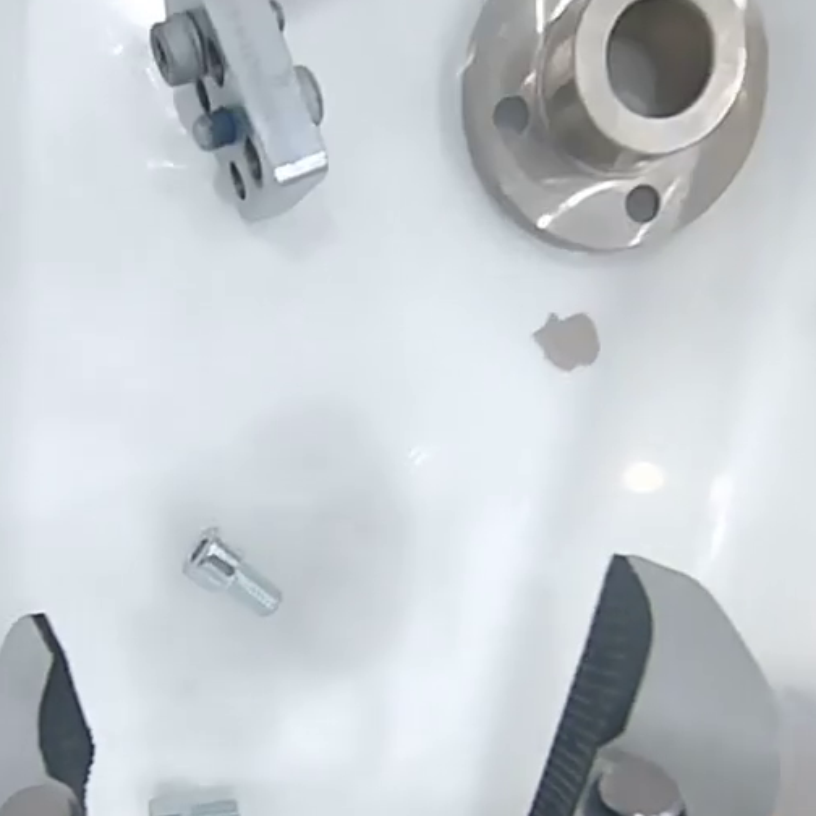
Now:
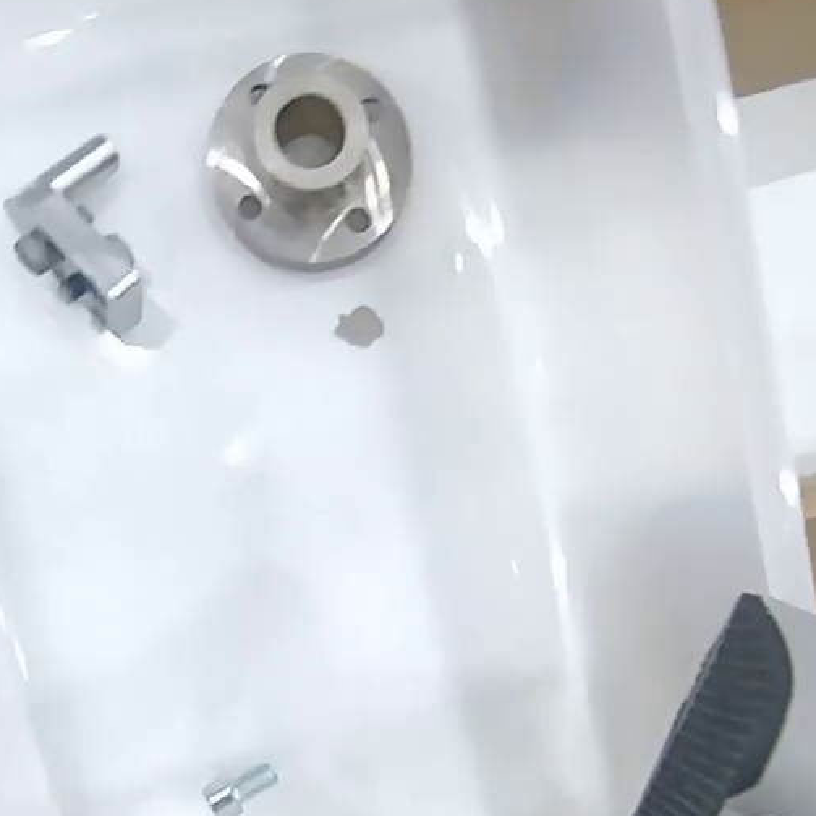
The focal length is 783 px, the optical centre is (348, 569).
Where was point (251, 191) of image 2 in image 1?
[523, 93]
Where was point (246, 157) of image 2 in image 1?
[549, 42]
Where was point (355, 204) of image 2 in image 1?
[650, 180]
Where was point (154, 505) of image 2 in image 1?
[210, 459]
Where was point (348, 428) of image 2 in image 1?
[496, 459]
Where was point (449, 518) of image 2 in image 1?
[562, 611]
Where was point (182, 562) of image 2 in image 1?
[218, 543]
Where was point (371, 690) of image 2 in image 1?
[384, 766]
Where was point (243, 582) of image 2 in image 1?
[286, 594]
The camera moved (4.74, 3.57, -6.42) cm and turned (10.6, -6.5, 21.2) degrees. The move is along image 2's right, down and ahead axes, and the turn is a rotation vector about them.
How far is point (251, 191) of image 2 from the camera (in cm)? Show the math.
Match in image 1: (523, 93)
Lens distortion: too large to triangulate
Estimated depth ≈ 21.7 cm
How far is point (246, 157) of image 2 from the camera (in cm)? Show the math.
Match in image 1: (549, 42)
Lens distortion: too large to triangulate
Estimated depth ≈ 21.4 cm
